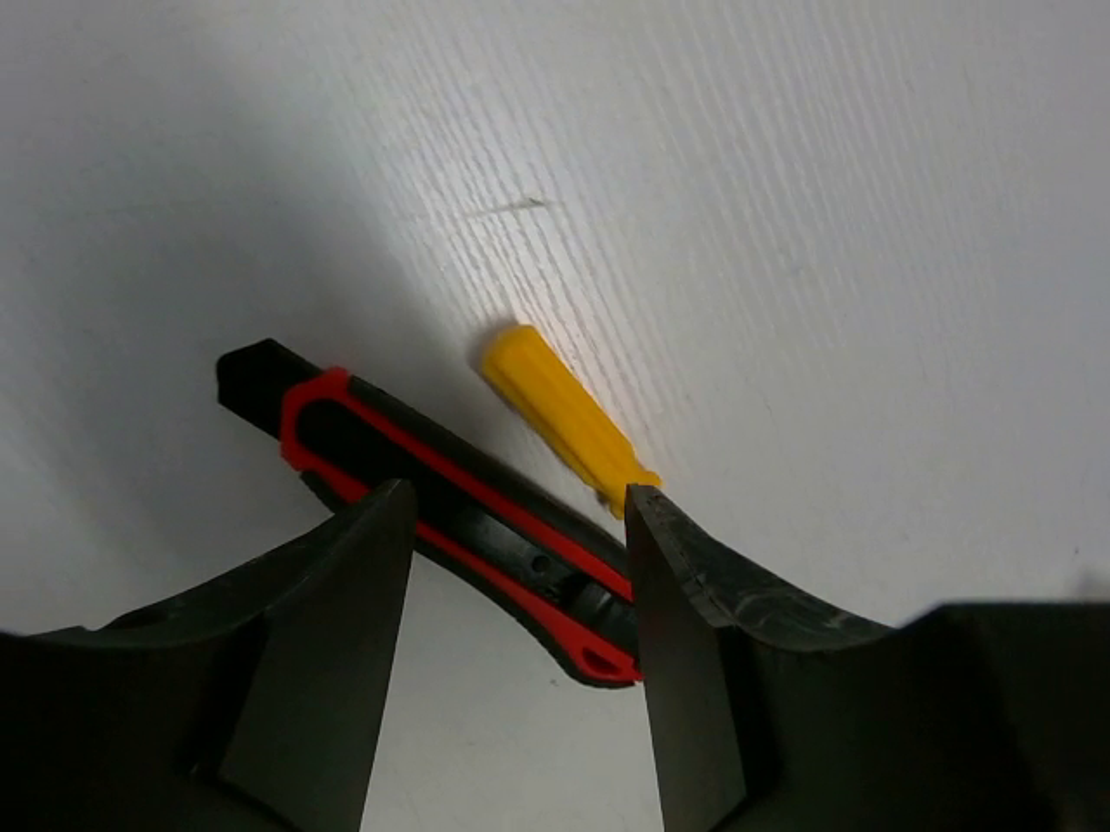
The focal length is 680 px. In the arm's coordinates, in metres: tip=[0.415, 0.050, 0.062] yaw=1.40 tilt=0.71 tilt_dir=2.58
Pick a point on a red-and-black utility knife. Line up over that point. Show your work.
Red-and-black utility knife: at (491, 527)
Going straight down, the gripper lands at: (484, 458)
Gap right in the image ≈ 0.001 m
Gap up in the image ≈ -0.018 m
Image right, in the arm's axes = (cos(yaw), sin(yaw)) = (cos(1.40), sin(1.40)) = (0.170, 0.985)
Image up, in the arm's axes = (-sin(yaw), cos(yaw)) = (-0.985, 0.170)
Move = gap right × image right + gap up × image up = 0.001 × (0.170, 0.985) + (-0.018) × (-0.985, 0.170) = (0.018, -0.002) m
Goal = tip + move = (0.415, 0.050) + (0.018, -0.002) = (0.433, 0.048) m
Length of the move = √(0.018² + (-0.002)²) = 0.018 m
Already lined up (within 0.02 m)? 0.018 < 0.02, so yes
